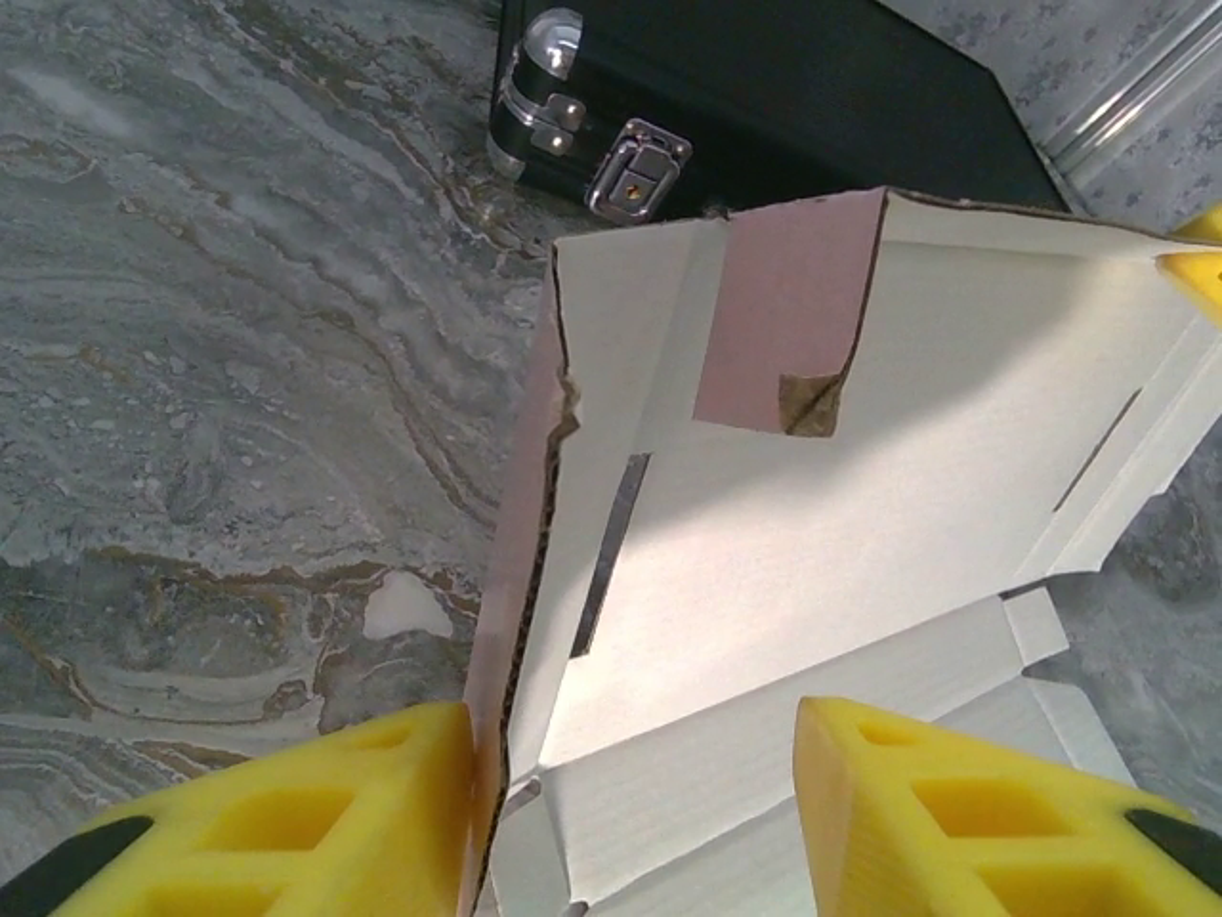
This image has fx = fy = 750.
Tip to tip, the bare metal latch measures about 0.037 m.
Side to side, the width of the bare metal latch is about 0.025 m.
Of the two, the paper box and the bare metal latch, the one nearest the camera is the paper box.
